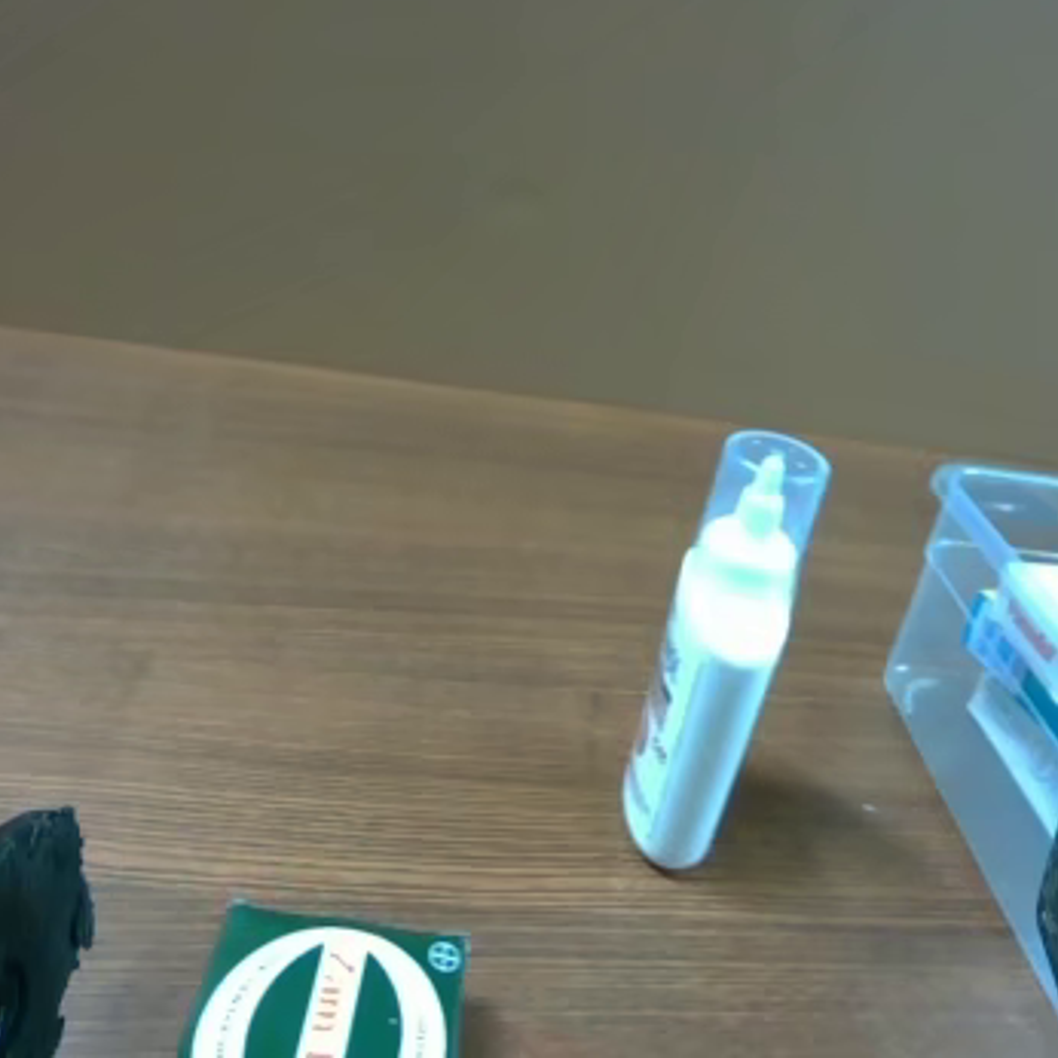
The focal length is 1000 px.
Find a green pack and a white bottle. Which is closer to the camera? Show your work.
Green pack: at (328, 986), depth ≈ 23.0 cm
White bottle: at (762, 509), depth ≈ 27.4 cm
Comparison: 23.0 < 27.4
Closer: green pack
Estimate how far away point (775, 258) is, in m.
0.582
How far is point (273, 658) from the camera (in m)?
0.363
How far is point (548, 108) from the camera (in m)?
0.526
